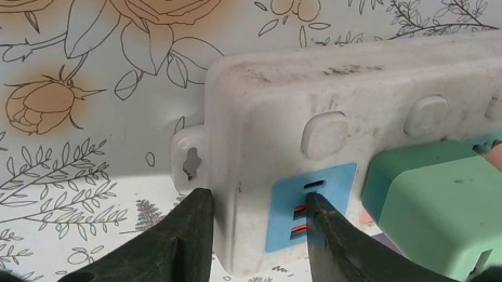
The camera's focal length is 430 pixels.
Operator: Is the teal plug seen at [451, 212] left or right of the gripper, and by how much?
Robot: 58 millimetres right, roughly.
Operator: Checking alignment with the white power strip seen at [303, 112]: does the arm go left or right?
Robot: Right.
